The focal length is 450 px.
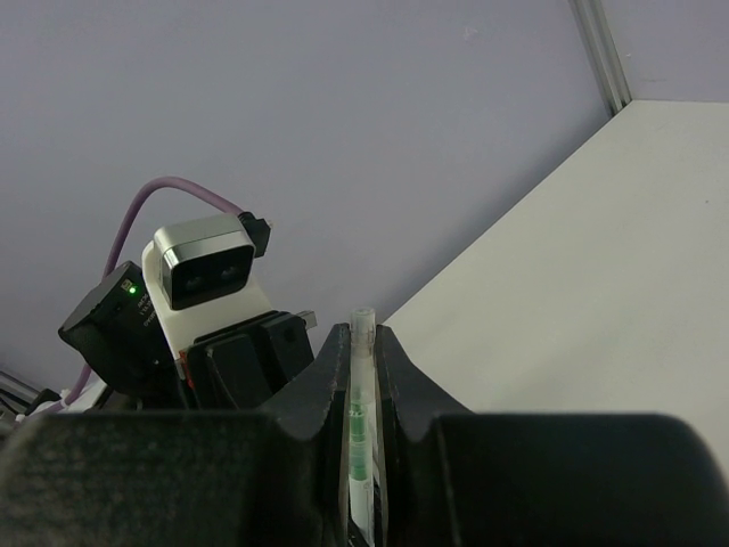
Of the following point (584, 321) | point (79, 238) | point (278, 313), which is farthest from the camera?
point (79, 238)

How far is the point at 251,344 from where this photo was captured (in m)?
0.220

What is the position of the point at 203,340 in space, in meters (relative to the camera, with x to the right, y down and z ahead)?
(-0.083, 0.031, 0.222)

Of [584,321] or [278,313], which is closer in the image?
[278,313]

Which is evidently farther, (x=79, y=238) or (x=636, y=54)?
(x=636, y=54)

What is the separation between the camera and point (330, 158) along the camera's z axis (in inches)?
26.11

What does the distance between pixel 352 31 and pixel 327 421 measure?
64.2 centimetres

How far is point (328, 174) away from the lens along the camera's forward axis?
67.1cm

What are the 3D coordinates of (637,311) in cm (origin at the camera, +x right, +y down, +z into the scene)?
(30.8, 3.8, 50.7)

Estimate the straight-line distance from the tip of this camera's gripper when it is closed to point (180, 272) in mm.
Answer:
100

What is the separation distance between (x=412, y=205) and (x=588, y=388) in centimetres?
39.0

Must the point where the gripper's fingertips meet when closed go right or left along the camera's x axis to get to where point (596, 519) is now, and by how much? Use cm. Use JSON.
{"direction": "right", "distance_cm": 1.7}

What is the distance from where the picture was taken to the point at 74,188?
561mm

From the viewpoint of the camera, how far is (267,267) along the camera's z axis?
0.694 meters

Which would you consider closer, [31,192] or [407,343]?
[31,192]

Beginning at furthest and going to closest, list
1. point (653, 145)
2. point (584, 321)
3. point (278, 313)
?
point (653, 145) → point (584, 321) → point (278, 313)

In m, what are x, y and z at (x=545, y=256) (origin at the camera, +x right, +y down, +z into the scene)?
(0.257, -0.031, 0.651)

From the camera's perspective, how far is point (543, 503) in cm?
3.0

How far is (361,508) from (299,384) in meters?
0.114

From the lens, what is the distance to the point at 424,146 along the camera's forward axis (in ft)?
2.322

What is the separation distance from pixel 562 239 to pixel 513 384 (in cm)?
24.4

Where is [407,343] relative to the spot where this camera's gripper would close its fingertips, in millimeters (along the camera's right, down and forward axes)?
(61, 82, 550)

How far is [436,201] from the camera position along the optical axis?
2.476ft

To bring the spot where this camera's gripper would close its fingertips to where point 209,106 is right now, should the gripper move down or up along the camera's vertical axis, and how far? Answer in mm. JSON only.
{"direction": "up", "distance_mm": 244}

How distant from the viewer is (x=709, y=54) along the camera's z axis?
0.616 m

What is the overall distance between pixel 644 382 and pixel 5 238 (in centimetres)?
76.3

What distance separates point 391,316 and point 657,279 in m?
0.398
